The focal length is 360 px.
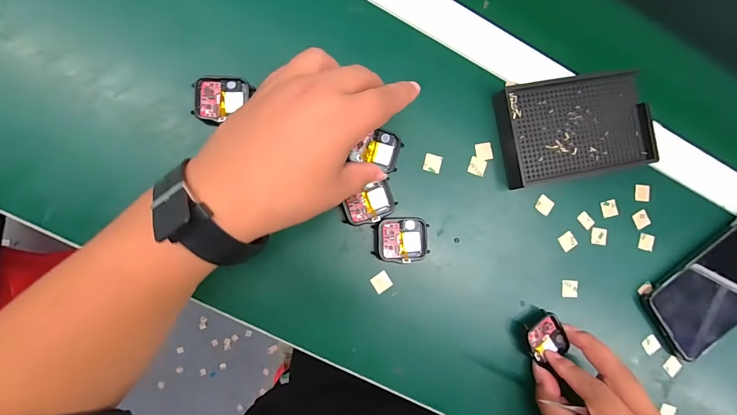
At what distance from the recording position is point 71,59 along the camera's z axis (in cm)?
29.2

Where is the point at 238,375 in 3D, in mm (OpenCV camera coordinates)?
(-356, 460, 986)

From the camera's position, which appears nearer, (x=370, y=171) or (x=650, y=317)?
(x=370, y=171)

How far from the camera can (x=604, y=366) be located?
295 mm

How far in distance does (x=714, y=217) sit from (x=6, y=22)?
0.65 metres

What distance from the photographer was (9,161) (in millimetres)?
277

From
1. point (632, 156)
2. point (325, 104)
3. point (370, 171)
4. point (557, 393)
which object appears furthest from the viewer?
point (632, 156)

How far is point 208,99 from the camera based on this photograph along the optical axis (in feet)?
0.96

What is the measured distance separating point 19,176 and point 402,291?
1.042 feet

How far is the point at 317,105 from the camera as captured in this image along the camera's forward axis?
0.21 meters

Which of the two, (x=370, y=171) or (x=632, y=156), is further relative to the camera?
(x=632, y=156)

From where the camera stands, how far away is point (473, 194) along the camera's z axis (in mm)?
330

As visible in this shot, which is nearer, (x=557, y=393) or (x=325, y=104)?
(x=325, y=104)

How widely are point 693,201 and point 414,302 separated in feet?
0.98

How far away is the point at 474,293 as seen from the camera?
329mm

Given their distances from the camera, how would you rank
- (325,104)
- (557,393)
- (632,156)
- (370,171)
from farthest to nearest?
(632,156)
(557,393)
(370,171)
(325,104)

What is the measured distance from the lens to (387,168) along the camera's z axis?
31.3 centimetres

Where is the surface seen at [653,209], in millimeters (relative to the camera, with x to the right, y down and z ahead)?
(277, 2, 351)

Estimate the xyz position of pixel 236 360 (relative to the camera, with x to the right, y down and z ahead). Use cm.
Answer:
(-36.4, 42.3, 99.4)

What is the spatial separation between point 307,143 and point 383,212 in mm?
124

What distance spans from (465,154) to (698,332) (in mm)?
283

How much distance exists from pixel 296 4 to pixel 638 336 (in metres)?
0.45

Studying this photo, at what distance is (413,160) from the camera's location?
32.3 cm
